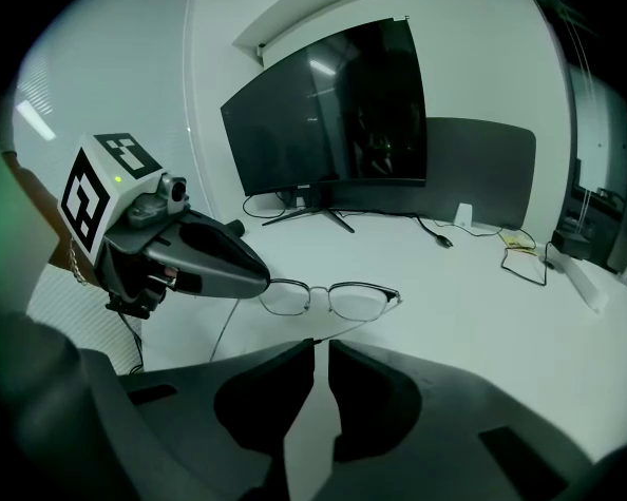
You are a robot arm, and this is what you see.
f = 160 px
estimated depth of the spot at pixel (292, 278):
257 mm.
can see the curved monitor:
Yes.
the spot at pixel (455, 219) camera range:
324 mm.
